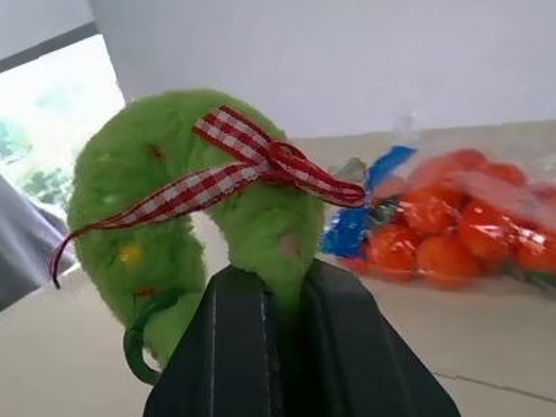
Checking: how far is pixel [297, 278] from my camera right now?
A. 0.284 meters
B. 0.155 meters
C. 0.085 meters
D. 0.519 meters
C. 0.085 meters
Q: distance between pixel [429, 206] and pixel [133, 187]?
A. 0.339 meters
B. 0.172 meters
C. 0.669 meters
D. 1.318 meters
A. 0.339 meters
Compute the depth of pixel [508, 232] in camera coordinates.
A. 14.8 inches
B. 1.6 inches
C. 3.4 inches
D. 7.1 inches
A. 14.8 inches
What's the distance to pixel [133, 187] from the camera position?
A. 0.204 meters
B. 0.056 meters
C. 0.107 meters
C. 0.107 meters
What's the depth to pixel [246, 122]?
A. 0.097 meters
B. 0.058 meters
A. 0.097 meters
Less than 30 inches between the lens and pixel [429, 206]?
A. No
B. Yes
B. Yes
